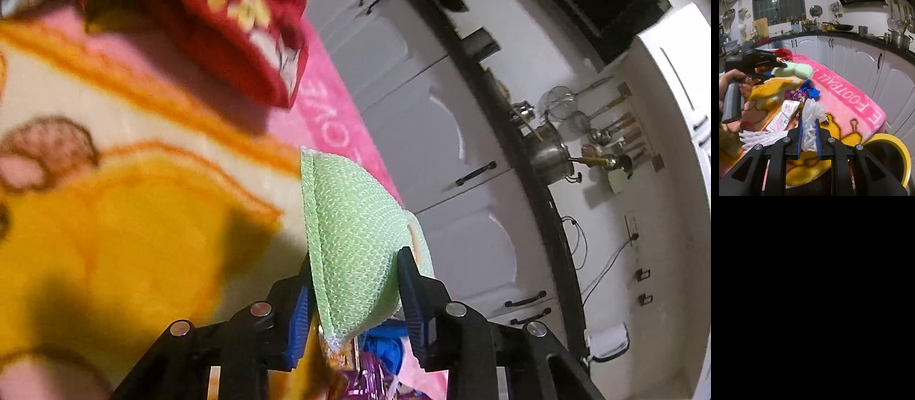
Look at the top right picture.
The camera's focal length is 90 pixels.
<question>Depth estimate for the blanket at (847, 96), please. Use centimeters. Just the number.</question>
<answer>28.8</answer>
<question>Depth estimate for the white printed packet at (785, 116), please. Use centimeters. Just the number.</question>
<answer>20.7</answer>
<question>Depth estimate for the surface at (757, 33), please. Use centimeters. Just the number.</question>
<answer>114.7</answer>
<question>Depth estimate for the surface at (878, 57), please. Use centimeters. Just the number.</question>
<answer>55.4</answer>
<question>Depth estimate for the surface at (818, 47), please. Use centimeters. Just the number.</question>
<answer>145.7</answer>
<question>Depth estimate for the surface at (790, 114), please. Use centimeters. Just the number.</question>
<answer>21.0</answer>
